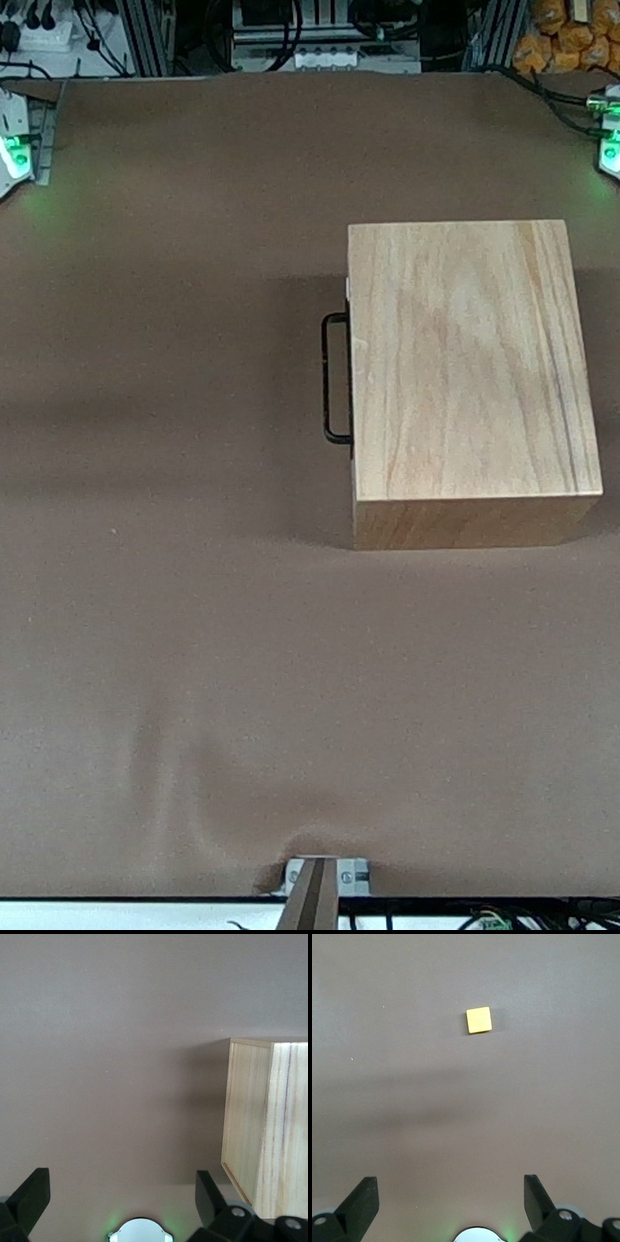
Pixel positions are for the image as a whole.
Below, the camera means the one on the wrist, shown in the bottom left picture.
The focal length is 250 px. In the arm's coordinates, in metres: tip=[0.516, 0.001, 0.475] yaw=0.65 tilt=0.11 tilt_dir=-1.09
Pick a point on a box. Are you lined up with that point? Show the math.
Box: at (290, 1139)
Where the gripper would land: (138, 1077)
Error right in the picture ≈ 0.278 m
Error up in the picture ≈ -0.087 m
Picture right, in the arm's axes = (cos(yaw), sin(yaw)) = (cos(0.65), sin(0.65)) = (0.796, 0.605)
Picture up, in the arm's axes = (-sin(yaw), cos(yaw)) = (-0.605, 0.796)
Move = error right * picture right + error up * picture up = 0.278 * (0.796, 0.605) + (-0.087) * (-0.605, 0.796) = (0.274, 0.099) m
New position = tip + move = (0.516, 0.001) + (0.274, 0.099) = (0.790, 0.100) m
Length of the move = sqrt(0.274^2 + 0.099^2) = 0.291 m
Lined up (within 0.02 m)? 0.291 >= 0.02, so no
